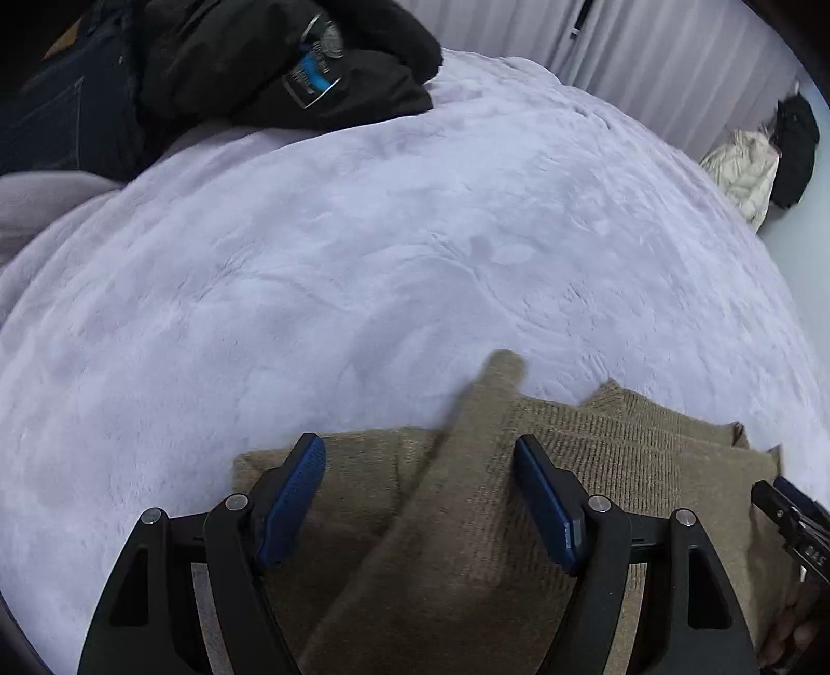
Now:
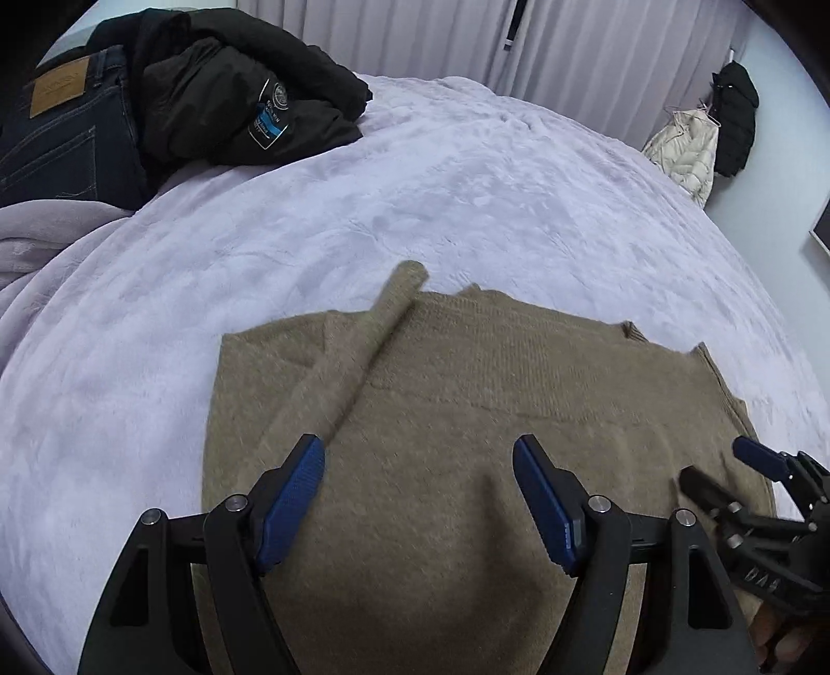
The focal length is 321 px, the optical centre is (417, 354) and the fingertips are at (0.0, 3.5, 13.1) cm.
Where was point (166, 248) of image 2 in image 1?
[147, 249]
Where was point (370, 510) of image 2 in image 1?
out of view
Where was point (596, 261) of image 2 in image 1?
[712, 331]
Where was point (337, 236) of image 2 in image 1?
[415, 263]
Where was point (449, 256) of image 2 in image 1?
[579, 321]
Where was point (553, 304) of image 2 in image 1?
[684, 402]
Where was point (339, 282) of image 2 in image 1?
[424, 359]
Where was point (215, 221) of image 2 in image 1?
[223, 208]
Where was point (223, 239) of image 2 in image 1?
[232, 242]
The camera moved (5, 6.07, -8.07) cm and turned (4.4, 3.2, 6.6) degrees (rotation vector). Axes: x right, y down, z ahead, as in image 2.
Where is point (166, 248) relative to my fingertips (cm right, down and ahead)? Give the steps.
In image 1: (147, 249)
Lens distortion: too large to triangulate
Estimated depth ≈ 20.8 cm
Right of the camera ≈ -22.3 cm
Down from the camera ≈ -9.3 cm
Offset = (right, down, depth) − fingertips = (-22.3, -9.3, 20.8) − (0.0, 3.5, 13.1) = (-22.3, -12.8, 7.7) cm
Is that point where the fingertips would close? no
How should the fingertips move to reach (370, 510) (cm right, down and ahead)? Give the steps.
In image 1: out of view, so can't triangulate
Estimated depth ≈ 12.2 cm
Right of the camera ≈ -2.0 cm
Down from the camera ≈ 6.5 cm
Offset = (right, down, depth) − fingertips = (-2.0, 6.5, 12.2) − (0.0, 3.5, 13.1) = (-2.0, 3.0, -0.9) cm
Is that point where the fingertips would close? no
